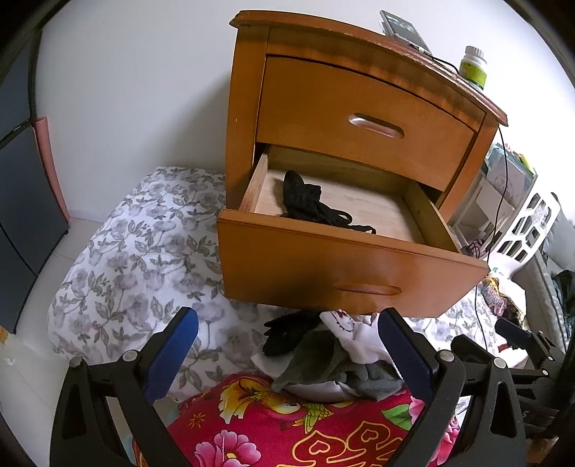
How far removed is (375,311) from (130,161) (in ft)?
3.42

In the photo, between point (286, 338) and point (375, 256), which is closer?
point (375, 256)

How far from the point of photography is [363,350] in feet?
0.72

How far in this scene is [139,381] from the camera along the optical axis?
0.06m

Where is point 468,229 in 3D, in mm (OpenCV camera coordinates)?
(893, -88, 815)

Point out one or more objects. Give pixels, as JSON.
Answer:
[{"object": "phone", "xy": [404, 26]}, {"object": "small bottle", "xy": [474, 70]}]

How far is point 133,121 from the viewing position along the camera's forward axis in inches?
23.90

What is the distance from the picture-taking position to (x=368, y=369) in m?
0.23

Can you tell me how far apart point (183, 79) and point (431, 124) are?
2.381 ft

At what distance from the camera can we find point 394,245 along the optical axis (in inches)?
8.32

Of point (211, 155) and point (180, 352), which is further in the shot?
point (211, 155)

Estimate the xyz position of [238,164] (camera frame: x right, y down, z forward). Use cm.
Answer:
(-8.2, -14.1, 35.3)

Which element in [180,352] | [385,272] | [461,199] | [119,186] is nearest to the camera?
[180,352]

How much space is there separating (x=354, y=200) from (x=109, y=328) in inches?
22.88

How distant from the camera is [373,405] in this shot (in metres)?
0.19

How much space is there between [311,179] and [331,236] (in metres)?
0.29

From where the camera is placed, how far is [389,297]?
275 mm
